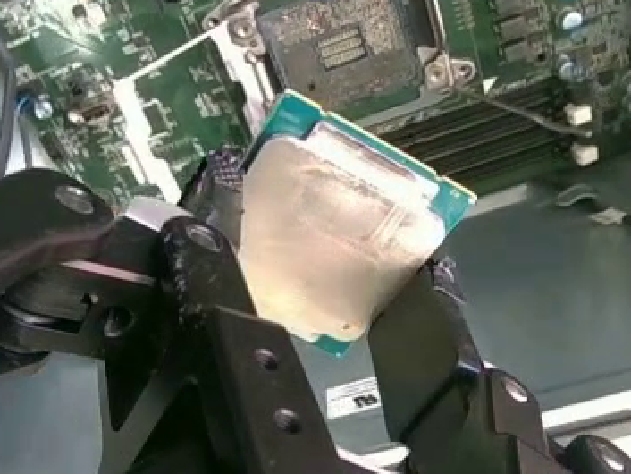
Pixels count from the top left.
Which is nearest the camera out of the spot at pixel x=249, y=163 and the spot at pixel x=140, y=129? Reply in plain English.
Of the spot at pixel x=249, y=163 and the spot at pixel x=140, y=129, nearest the camera position is the spot at pixel x=249, y=163.
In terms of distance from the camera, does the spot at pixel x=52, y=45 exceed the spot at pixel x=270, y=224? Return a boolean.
true
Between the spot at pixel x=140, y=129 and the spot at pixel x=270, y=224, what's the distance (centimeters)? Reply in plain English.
The real-world distance between the spot at pixel x=140, y=129 and the spot at pixel x=270, y=224 is approximately 14.8 cm.
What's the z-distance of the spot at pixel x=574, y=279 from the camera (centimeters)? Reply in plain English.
Relative to the camera, the spot at pixel x=574, y=279 sits at a depth of 28.6 cm.
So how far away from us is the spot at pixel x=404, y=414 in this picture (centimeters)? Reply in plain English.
The estimated depth of the spot at pixel x=404, y=414 from the camera is 13.1 cm.
